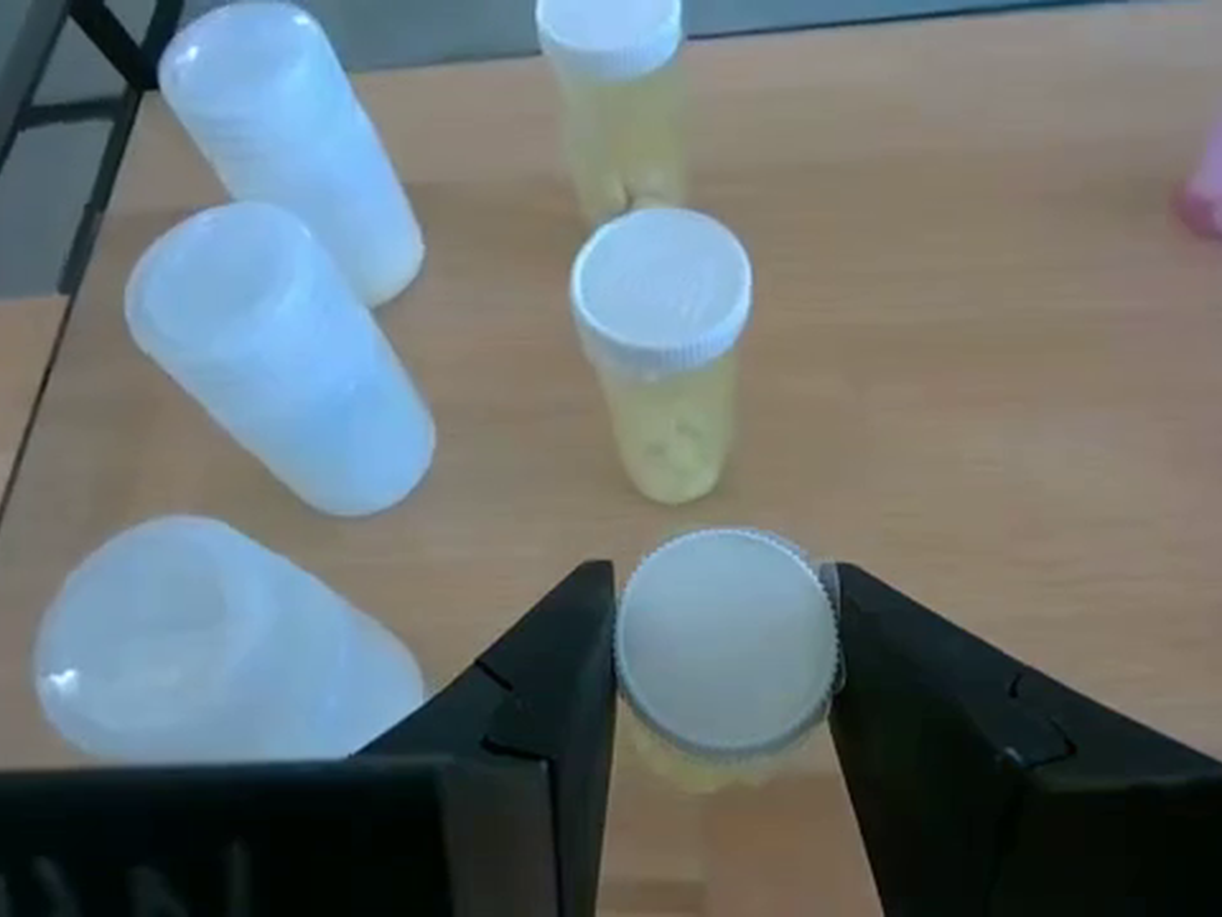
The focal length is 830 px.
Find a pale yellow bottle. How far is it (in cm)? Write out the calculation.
Pixel: (663, 266)
Endpoints: (589, 356), (734, 356)
Apparent size = 734 - 589 = 145 px
True size ~ 2.2 cm
Distance from the camera = focal length * true size / apparent size = 830 * 2.2 / 145 = 12.6 cm
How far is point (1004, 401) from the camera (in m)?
0.177
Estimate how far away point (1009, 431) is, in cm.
17.3
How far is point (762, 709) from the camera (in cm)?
9.4
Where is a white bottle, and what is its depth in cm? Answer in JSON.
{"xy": [210, 661], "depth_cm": 10.0}
